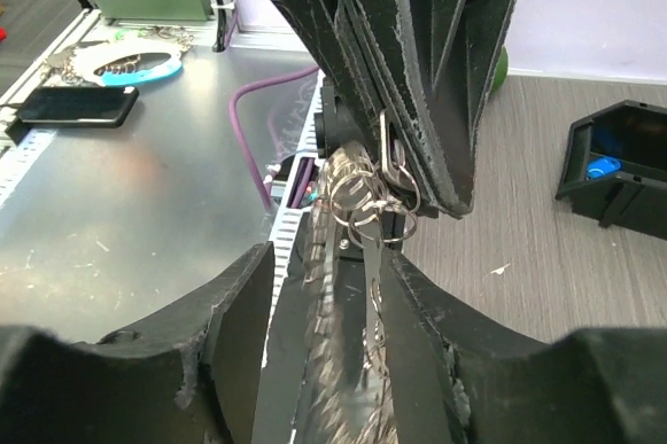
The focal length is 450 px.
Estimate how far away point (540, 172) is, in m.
0.524
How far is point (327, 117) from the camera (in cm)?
40.2
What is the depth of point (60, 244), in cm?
49.4
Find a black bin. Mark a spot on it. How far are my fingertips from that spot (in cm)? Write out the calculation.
Where the fingertips would meet: pixel (325, 258), depth ≈ 14.9 cm
Black bin: pixel (631, 163), depth ≈ 52.1 cm
Forward = object depth - fingertip depth = 52.1 - 14.9 = 37.2 cm
Right of the fingertips ≈ 35.2 cm
Down from the fingertips ≈ -6.5 cm
Distance = √(forward² + right² + down²) = √(37.2² + 35.2² + (-6.5)²) = 51.6 cm
